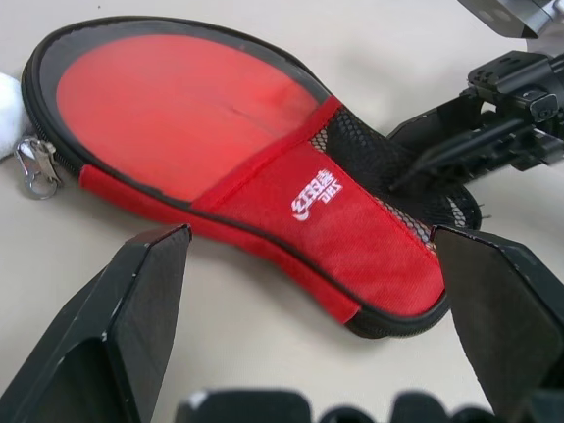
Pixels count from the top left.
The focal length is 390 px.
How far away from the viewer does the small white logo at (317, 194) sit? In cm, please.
19.9 cm

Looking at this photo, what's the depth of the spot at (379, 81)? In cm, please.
31.2 cm

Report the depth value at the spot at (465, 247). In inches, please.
3.5 in

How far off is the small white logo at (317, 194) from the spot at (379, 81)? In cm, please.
16.1 cm

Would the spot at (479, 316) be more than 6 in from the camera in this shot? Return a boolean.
False

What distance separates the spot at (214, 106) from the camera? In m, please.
0.229 m

